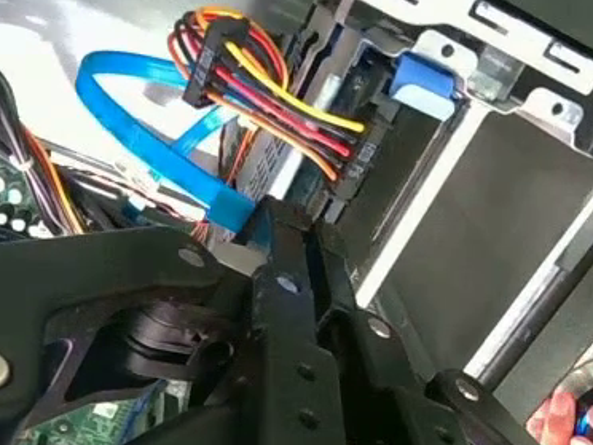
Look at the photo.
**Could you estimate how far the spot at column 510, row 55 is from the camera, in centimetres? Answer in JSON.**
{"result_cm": 17.3}

